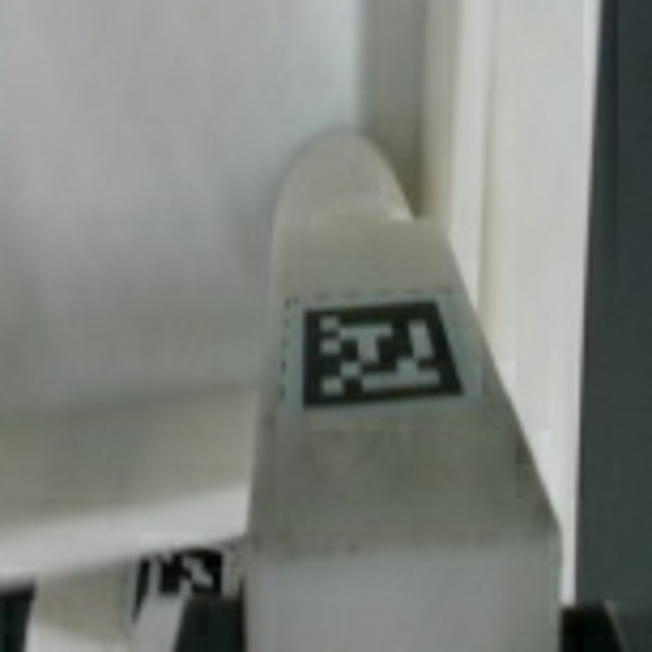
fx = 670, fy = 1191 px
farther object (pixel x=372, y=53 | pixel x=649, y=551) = Pixel x=649, y=551.
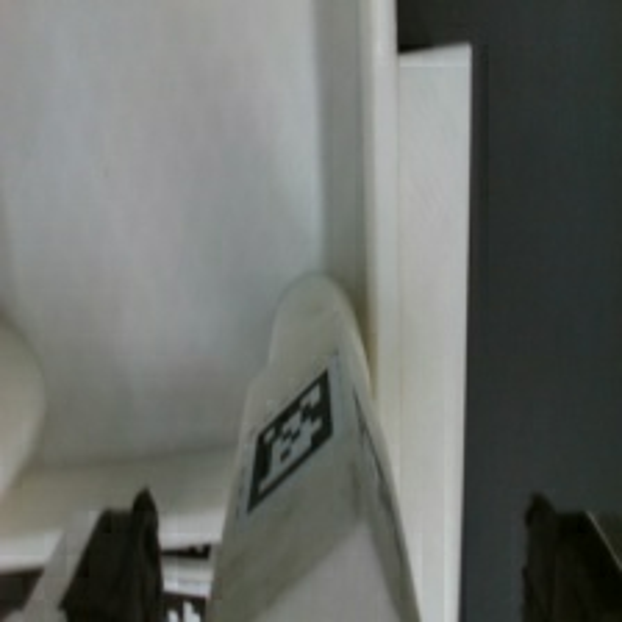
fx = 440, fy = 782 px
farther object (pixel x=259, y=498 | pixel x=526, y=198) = Pixel x=526, y=198.
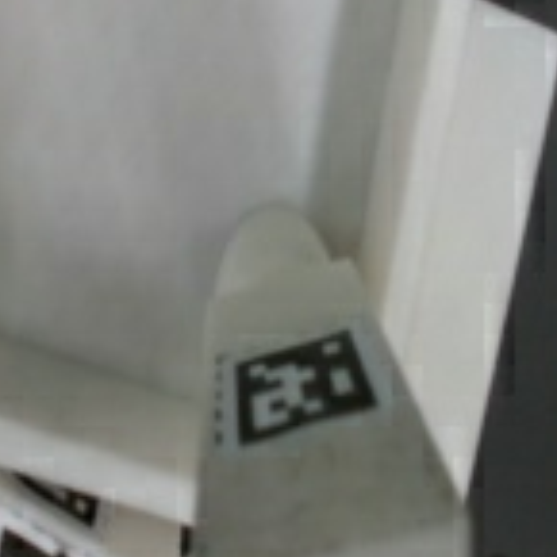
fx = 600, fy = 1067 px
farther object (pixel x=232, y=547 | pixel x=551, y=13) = Pixel x=551, y=13.
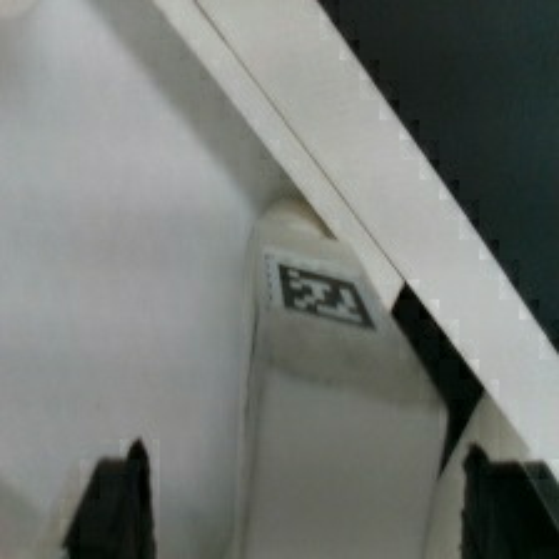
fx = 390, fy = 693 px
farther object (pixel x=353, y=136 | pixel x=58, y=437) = Pixel x=58, y=437.
